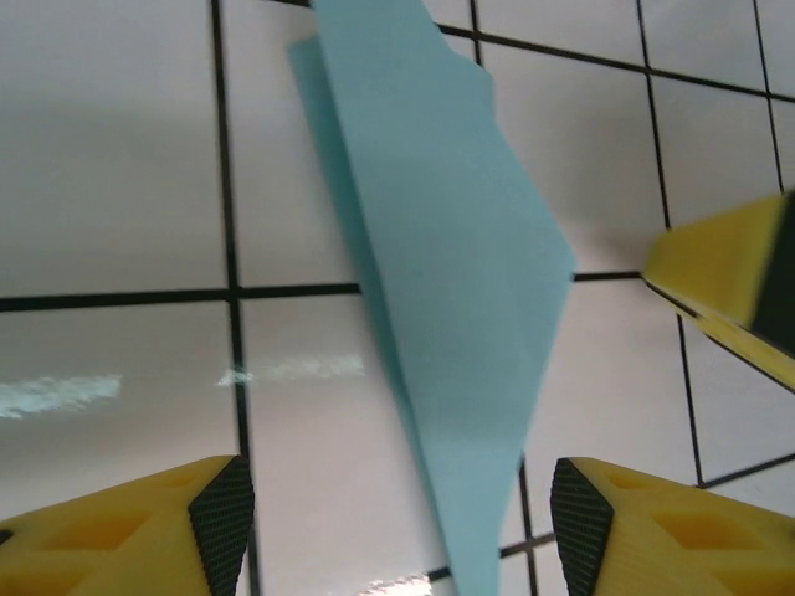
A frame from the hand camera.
<question>What about the plane located at (449, 286), within 0.23 meters of the jaw tips? Return JSON.</question>
<answer>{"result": true}</answer>
